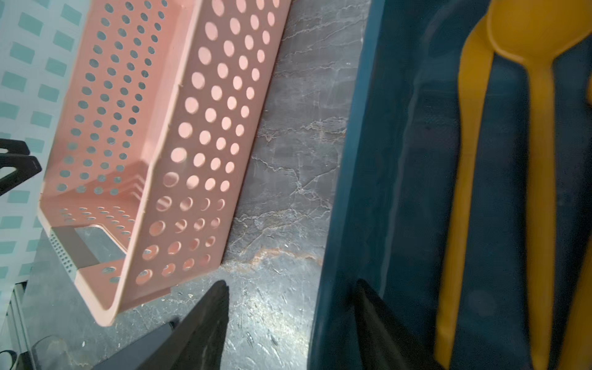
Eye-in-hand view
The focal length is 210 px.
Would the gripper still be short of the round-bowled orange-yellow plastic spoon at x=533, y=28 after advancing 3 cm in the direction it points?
yes
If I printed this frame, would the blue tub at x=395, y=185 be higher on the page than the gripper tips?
yes
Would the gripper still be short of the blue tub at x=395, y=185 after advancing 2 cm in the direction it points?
yes
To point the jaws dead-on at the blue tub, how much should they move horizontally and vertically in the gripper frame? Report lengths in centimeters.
6.6 cm to the right, 2.6 cm up
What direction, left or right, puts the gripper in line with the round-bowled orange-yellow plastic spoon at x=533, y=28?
right
